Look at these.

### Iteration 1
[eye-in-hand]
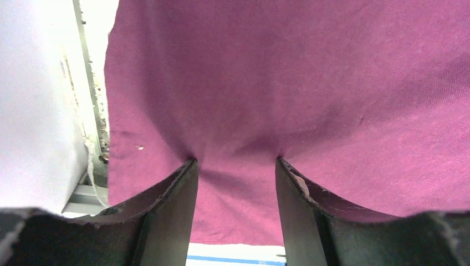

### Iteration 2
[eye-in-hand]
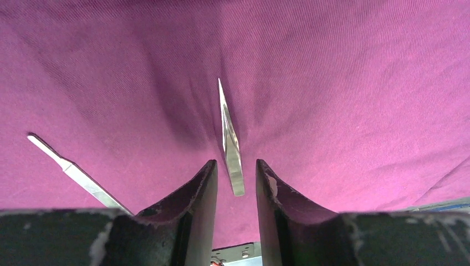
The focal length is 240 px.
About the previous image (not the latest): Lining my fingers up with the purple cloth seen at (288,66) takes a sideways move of 2.7 centimetres right.
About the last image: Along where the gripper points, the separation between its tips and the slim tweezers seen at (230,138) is 1.0 centimetres.
